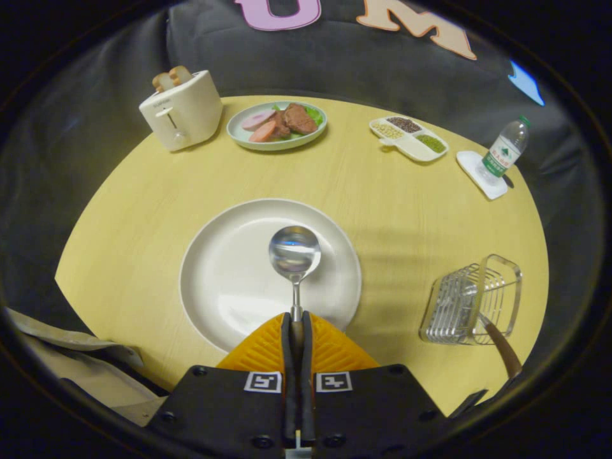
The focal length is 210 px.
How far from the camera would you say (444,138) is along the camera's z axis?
40.0 cm

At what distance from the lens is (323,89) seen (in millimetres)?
534

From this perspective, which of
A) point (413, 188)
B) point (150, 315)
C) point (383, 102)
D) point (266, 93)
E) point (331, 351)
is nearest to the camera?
point (331, 351)

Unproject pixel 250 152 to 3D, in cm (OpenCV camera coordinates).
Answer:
(-10.5, -17.2, 36.6)

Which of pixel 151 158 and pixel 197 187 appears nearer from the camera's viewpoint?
pixel 197 187

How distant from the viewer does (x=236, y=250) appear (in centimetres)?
26.1

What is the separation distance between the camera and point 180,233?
0.284 metres

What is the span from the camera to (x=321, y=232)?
26.7cm

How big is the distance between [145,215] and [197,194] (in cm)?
12.0

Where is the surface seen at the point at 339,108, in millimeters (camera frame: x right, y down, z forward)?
(90, -365, 455)

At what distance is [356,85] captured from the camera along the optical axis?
48.0cm

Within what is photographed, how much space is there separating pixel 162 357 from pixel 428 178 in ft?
1.825

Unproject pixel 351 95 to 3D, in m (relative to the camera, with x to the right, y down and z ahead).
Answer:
(0.149, -0.492, 0.527)

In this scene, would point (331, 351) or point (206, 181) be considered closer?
point (331, 351)

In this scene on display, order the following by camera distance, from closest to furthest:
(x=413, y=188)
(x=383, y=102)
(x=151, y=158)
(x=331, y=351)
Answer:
(x=331, y=351) < (x=413, y=188) < (x=151, y=158) < (x=383, y=102)

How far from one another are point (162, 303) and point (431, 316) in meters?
0.369

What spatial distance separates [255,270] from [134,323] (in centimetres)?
24.7

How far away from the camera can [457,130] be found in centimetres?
45.6

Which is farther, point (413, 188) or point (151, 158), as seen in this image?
point (151, 158)

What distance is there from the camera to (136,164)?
0.383 meters

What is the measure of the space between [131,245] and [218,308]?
9.02 inches

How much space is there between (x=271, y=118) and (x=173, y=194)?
269 mm

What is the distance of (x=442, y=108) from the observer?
421 millimetres
